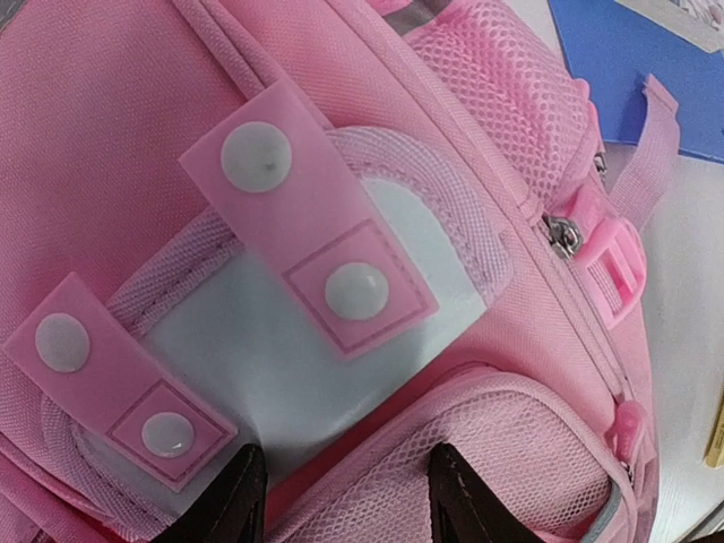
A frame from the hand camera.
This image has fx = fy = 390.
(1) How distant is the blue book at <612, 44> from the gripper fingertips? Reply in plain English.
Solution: Straight-line range from the fingertips to the blue book at <612, 44>: 24.0 centimetres.
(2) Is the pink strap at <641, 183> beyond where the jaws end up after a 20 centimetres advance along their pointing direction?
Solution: No
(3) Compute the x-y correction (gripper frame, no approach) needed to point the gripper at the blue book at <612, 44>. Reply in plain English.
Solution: To line the gripper up with the blue book at <612, 44> in its own frame, it should move 14.7 centimetres right and 13.1 centimetres up.
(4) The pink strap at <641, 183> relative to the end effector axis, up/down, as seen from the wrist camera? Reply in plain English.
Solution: From the hand camera's perspective, the pink strap at <641, 183> is offset from the gripper centerline by 5.8 centimetres up.
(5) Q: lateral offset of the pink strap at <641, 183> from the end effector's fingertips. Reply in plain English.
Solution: The left/right displacement of the pink strap at <641, 183> relative to the tool tip is 14.4 centimetres right.
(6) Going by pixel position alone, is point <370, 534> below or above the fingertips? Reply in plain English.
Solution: Point <370, 534> appears below the fingertips in the image.
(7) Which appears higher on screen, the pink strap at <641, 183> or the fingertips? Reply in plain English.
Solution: In the photo, the pink strap at <641, 183> appears higher than the fingertips.
